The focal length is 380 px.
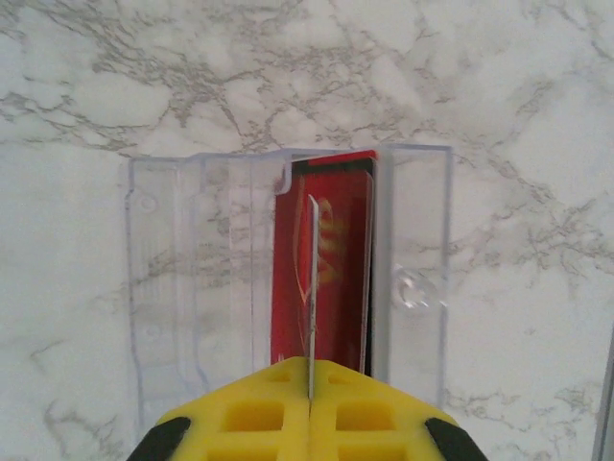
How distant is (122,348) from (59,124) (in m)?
0.10

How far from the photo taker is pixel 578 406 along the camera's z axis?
1.041 feet

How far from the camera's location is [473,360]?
0.27 m

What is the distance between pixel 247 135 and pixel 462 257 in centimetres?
16.3

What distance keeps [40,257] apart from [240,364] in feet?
0.35

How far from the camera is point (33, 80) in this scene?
15.7 centimetres

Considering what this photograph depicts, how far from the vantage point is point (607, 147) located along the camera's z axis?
303 mm

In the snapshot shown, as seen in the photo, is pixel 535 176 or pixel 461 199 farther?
pixel 535 176

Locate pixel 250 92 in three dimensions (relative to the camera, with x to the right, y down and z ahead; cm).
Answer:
(-2.8, -7.2, 19.2)

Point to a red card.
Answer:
[336, 269]

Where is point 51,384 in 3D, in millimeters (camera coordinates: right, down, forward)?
(-115, 68, 169)

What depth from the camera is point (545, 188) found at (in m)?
0.28

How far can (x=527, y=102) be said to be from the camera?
265 mm

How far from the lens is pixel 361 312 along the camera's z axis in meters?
0.10

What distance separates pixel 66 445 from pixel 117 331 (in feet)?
0.18

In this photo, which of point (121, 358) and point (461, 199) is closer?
point (121, 358)

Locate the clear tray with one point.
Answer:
(163, 288)

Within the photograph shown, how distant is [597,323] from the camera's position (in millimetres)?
318

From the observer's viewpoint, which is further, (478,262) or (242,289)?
(478,262)
